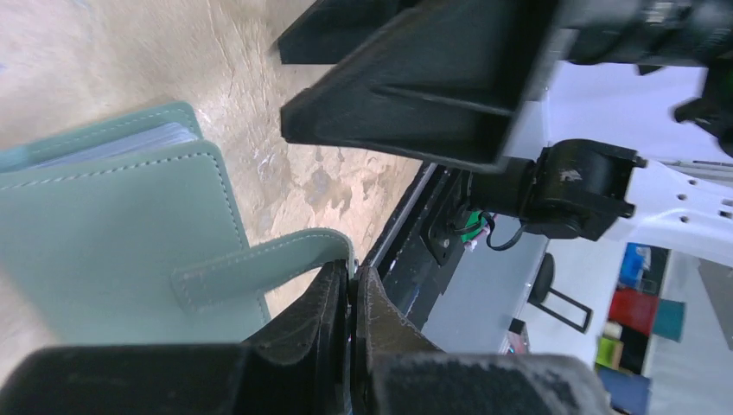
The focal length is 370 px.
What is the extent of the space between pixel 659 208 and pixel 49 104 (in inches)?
15.40

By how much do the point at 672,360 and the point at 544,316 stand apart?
2.493 feet

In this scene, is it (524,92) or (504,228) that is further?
(504,228)

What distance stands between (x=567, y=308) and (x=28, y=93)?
2641 mm

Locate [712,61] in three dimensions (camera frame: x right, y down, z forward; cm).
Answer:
(15.2, -6.6, 16.5)

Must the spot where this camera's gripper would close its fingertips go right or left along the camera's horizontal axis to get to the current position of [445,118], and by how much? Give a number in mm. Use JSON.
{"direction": "right", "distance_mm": 34}

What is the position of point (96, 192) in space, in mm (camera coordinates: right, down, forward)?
(-91, -6, 123)

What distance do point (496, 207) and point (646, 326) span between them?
2565 millimetres

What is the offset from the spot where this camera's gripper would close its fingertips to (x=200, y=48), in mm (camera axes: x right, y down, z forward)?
(-68, -95, 14)

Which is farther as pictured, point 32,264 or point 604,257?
point 604,257

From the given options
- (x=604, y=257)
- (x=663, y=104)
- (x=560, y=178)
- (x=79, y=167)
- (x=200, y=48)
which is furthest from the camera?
(x=604, y=257)

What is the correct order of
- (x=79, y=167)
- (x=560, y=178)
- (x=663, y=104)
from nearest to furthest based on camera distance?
(x=79, y=167)
(x=560, y=178)
(x=663, y=104)

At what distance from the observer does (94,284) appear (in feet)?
0.443

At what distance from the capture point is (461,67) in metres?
0.124

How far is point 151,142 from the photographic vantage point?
147mm

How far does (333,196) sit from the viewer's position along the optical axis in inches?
10.06

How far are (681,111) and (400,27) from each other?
170 millimetres

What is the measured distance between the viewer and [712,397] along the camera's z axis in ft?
6.869

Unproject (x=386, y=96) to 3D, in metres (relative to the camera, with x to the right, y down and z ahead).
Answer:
(0.005, -0.039, 0.128)

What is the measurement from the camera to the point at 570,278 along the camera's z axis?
2389 millimetres

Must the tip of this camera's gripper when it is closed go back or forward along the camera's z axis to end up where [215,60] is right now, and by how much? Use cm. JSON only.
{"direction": "forward", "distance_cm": 2.0}

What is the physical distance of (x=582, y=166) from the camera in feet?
1.082

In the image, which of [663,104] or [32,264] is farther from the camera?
[663,104]

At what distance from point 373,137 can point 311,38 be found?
78 mm

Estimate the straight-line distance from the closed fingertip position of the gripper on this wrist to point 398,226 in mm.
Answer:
192

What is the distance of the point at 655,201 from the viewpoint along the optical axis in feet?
1.006

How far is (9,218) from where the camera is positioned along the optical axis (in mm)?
119
